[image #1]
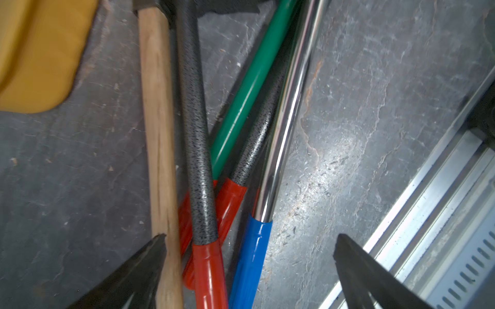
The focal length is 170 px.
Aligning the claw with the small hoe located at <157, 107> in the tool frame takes eighty-eight millimetres to the left and forty-eight millimetres up.
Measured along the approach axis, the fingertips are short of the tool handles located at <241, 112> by one hundred sixteen millimetres.
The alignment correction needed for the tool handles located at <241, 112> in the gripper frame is eight millimetres to the left and forty millimetres up.
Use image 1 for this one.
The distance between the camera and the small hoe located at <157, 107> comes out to one hundred sixty-six millimetres.
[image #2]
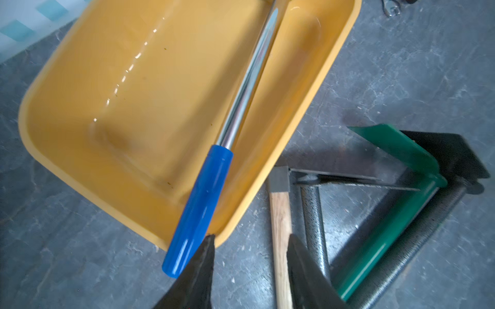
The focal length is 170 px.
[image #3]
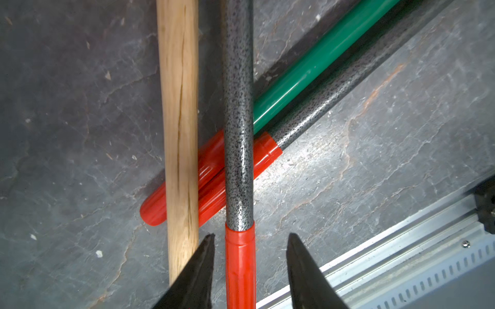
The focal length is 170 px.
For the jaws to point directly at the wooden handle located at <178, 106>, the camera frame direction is up.
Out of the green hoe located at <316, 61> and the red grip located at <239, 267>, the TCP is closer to the red grip.
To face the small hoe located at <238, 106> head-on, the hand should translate seven millimetres to the left and sixty millimetres up.
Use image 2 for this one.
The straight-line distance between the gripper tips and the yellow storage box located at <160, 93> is two hundred thirty-five millimetres.
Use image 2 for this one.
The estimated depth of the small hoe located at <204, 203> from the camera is one hundred fifty-six millimetres.
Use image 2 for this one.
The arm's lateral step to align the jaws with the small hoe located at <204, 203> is forty millimetres to the left.
